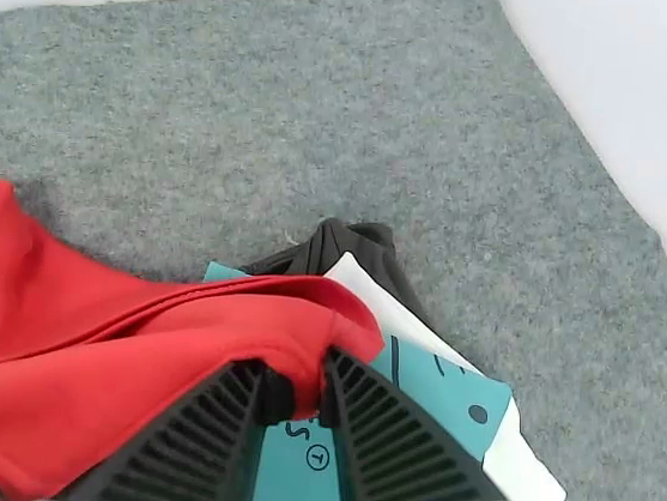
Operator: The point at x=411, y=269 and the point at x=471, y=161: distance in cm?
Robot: Estimated: 10.4 cm.
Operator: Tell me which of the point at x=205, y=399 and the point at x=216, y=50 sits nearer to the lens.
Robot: The point at x=205, y=399 is closer.
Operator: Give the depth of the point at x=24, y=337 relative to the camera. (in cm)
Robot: 23.4 cm.
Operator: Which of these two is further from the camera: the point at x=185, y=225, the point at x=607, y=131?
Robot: My answer is the point at x=607, y=131.
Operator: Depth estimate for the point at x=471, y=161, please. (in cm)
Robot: Roughly 40.1 cm from the viewpoint.
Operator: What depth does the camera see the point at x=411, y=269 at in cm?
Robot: Its depth is about 35.4 cm.
